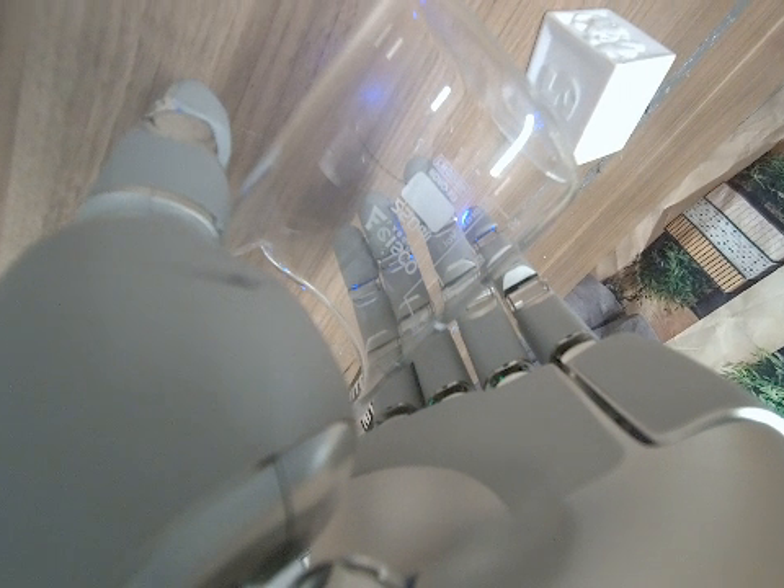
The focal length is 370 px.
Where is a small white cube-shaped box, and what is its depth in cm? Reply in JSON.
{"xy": [600, 66], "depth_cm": 17.9}
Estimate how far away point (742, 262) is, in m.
0.478
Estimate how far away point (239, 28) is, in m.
0.126
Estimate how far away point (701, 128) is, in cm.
43.2
